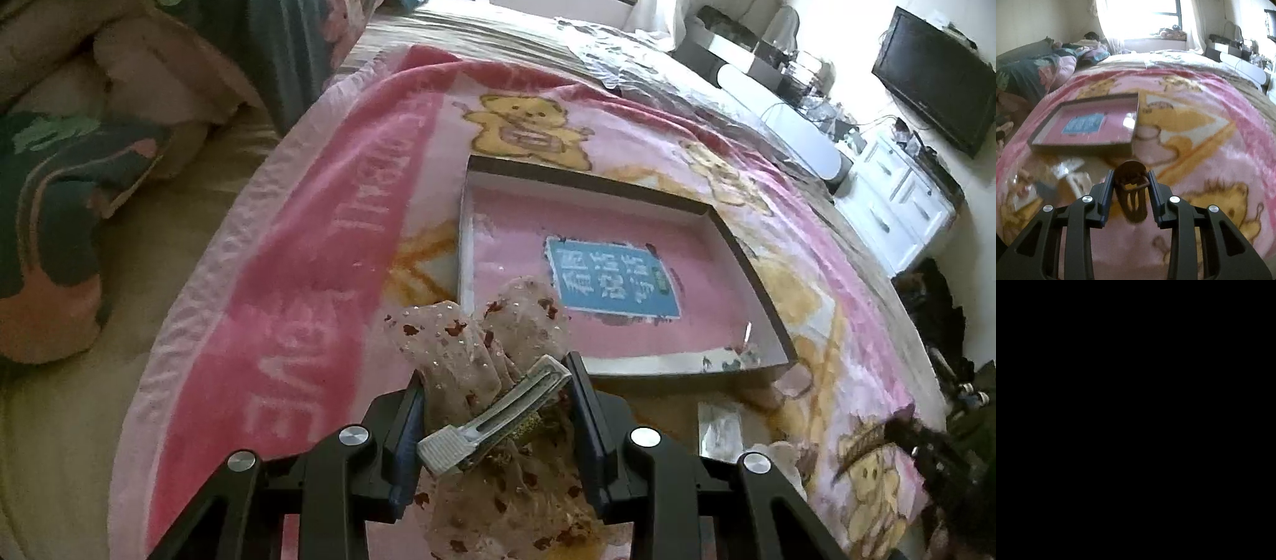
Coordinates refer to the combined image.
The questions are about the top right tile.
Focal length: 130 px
The depth of the spot at pixel [1094, 91] is 54.9 centimetres.
Straight-line distance, the blanket near [1207, 138] to the spot at pixel [1085, 227]: 30.3 centimetres.
The estimated distance from the spot at pixel [1068, 40] to the spot at pixel [1094, 91] is 259.8 centimetres.
The camera is separated from the spot at pixel [1237, 128] by 29.5 centimetres.
The image puts the blanket near [1207, 138] at a depth of 27.9 centimetres.
